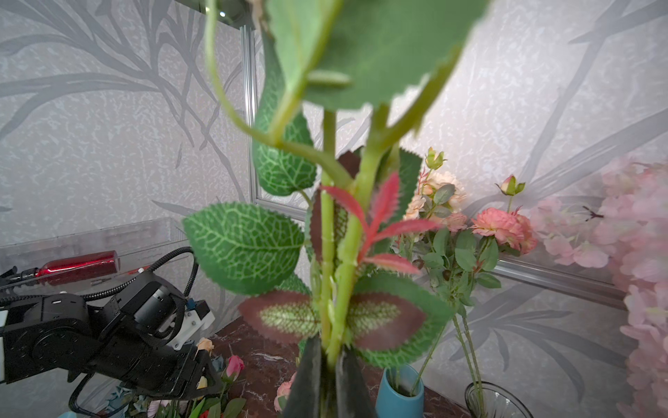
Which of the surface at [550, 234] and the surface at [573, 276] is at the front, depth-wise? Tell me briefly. The surface at [550, 234].
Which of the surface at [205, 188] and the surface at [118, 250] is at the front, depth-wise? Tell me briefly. The surface at [118, 250].
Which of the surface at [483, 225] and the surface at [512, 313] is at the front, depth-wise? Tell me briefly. The surface at [483, 225].
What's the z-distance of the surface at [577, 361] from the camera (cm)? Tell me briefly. Around 48.6 centimetres.
